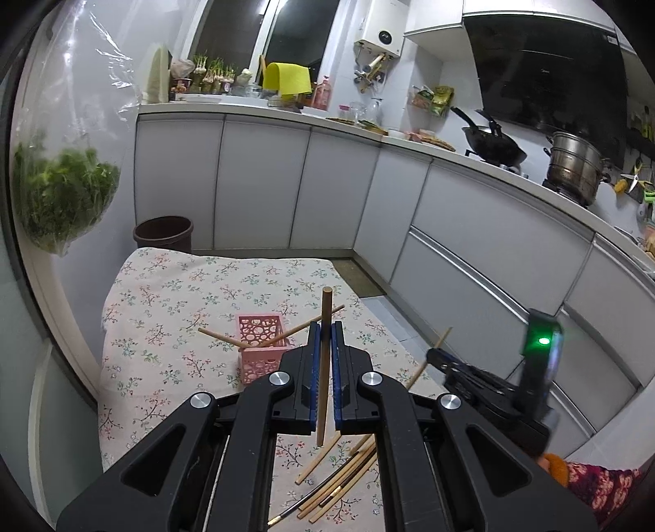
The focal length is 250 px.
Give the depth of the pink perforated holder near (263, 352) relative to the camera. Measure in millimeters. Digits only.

335

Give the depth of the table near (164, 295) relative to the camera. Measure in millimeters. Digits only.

486

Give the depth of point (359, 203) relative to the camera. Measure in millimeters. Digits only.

1360

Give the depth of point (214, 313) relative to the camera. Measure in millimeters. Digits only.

490

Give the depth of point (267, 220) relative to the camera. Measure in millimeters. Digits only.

1199

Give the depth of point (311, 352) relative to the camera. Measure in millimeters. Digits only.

100

